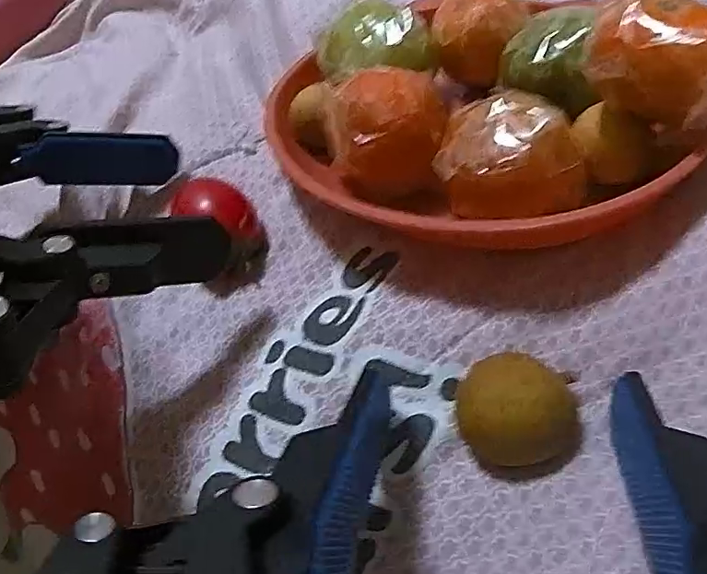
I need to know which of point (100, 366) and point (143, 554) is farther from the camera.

point (100, 366)

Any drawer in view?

no

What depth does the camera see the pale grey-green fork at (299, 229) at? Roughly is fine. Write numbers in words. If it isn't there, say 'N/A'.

N/A

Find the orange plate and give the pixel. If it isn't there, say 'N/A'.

(507, 225)

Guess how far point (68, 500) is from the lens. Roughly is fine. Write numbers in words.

fifteen centimetres

